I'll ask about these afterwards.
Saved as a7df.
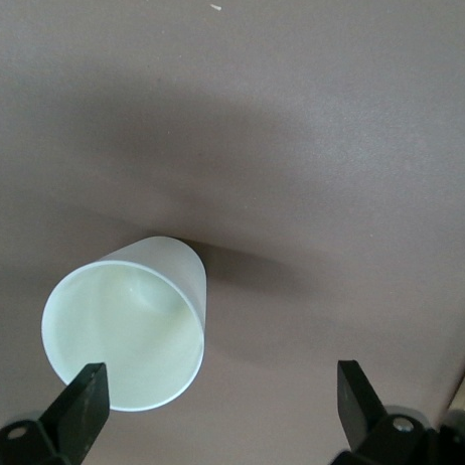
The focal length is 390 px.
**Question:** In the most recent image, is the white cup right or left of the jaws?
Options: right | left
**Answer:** left

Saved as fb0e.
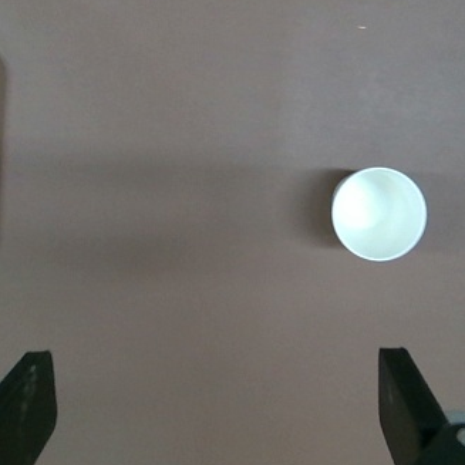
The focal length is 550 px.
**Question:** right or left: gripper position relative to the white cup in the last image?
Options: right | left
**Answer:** left

